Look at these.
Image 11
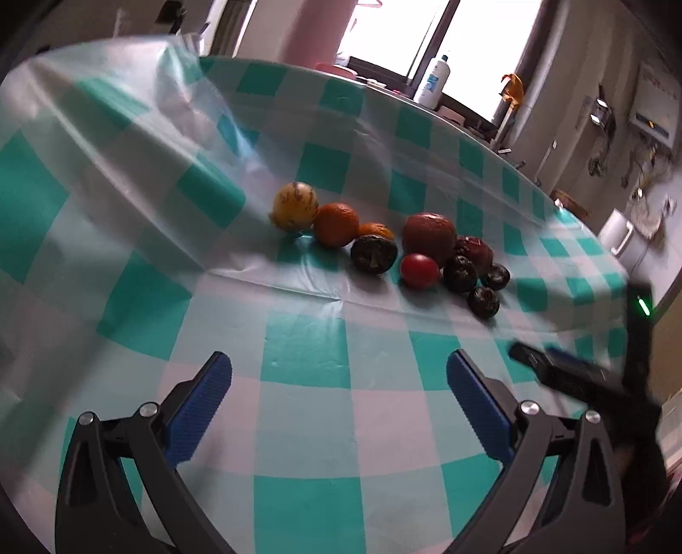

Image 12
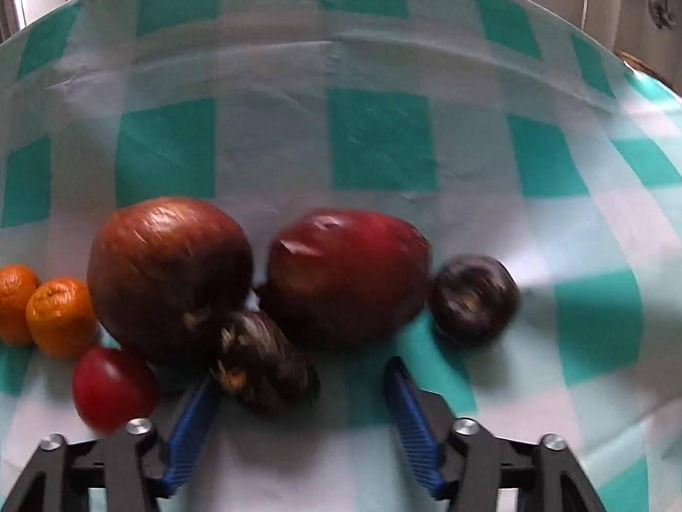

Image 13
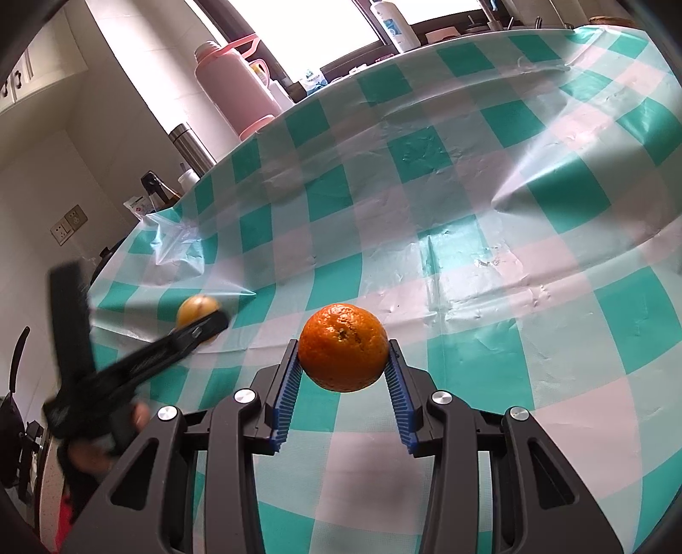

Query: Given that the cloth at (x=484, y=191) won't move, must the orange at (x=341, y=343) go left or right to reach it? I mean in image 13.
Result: right
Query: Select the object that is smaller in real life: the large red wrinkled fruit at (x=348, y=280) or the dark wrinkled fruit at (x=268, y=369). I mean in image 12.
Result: the dark wrinkled fruit
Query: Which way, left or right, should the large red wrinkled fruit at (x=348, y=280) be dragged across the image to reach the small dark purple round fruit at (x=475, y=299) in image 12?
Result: right
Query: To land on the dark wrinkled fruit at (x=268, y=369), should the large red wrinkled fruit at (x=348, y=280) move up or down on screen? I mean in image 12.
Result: down
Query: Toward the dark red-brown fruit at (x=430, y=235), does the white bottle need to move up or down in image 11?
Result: down
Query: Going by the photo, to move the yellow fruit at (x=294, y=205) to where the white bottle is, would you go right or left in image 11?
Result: right
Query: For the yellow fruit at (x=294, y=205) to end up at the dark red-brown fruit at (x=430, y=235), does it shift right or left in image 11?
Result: right
